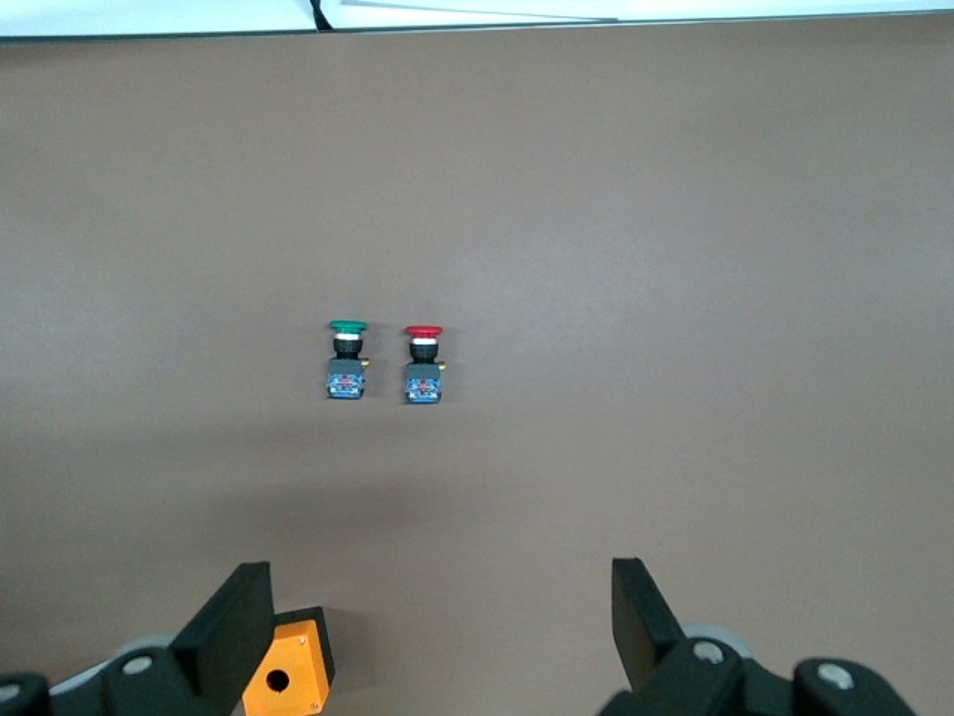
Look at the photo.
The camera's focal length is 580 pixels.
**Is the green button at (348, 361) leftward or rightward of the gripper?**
Hmm, left.

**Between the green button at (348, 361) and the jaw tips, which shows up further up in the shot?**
In the shot, the green button at (348, 361) appears further up.

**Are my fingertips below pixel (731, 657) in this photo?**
No.

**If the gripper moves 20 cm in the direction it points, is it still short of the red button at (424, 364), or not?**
Yes

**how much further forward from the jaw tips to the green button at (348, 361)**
Roughly 16.6 in ahead of the tips.

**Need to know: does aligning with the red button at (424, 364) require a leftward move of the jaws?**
Yes

